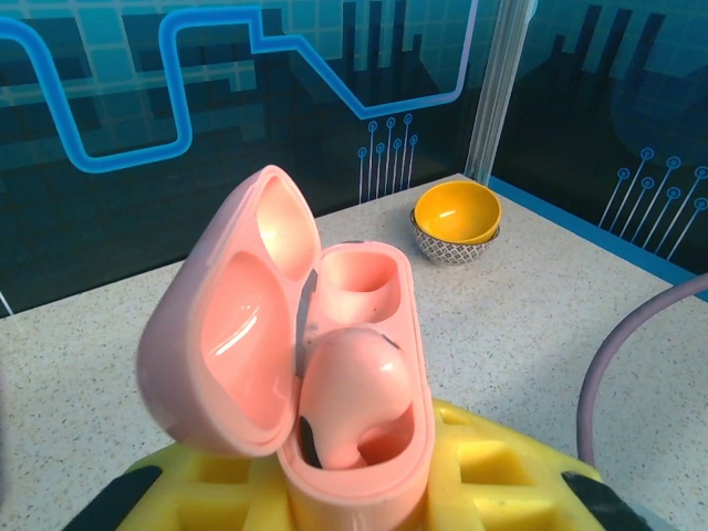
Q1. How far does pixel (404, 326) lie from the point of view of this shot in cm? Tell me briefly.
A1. From where the picture was taken, pixel (404, 326) is about 7.1 centimetres away.

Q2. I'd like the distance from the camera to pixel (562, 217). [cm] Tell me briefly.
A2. The camera sees pixel (562, 217) at a depth of 74.3 centimetres.

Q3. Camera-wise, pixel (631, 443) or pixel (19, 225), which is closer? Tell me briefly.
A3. Of the two, pixel (631, 443) and pixel (19, 225), the one nearest the camera is pixel (631, 443).

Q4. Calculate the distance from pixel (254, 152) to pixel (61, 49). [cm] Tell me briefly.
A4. Pixel (61, 49) lies at a distance from pixel (254, 152) of about 23.0 centimetres.

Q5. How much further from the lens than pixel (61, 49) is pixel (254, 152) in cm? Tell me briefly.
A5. Compared with pixel (61, 49), pixel (254, 152) is farther from the lens by 17.1 centimetres.

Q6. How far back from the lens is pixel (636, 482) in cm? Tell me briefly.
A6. The camera sees pixel (636, 482) at a depth of 36.3 centimetres.

